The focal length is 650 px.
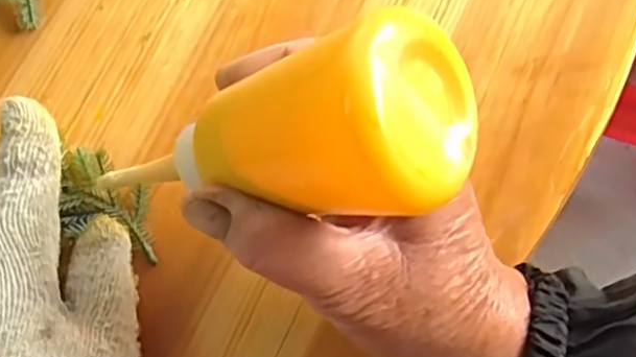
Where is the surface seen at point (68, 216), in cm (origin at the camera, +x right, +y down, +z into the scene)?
(-11.9, 1.8, 30.6)

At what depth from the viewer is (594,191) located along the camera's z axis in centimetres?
112.3

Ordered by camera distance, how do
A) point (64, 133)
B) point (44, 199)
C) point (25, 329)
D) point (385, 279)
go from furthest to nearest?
point (64, 133) > point (44, 199) > point (25, 329) > point (385, 279)

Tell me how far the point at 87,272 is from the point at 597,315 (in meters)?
0.203

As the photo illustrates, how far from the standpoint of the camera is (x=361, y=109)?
0.159 m

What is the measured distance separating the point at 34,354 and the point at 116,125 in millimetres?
127

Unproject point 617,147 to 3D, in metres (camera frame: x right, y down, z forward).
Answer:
(0.497, -0.051, 1.100)

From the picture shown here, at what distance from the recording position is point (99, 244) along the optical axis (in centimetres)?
28.5

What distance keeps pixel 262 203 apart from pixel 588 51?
21.8 cm

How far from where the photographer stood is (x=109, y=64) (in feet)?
1.107

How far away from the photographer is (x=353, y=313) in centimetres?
21.1

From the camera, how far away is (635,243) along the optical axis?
3.752 feet

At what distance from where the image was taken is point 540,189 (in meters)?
0.315

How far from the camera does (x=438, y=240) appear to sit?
212mm

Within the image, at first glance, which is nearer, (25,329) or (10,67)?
(25,329)

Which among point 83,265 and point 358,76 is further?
point 83,265

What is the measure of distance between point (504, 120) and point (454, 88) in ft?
0.503

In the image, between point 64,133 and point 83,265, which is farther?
point 64,133

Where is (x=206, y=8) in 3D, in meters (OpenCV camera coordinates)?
(-0.059, -0.090, 0.345)

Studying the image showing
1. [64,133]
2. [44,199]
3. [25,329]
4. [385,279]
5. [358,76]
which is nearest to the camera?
[358,76]

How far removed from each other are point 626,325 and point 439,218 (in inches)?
3.10

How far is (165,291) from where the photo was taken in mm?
303

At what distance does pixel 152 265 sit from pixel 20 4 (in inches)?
6.12
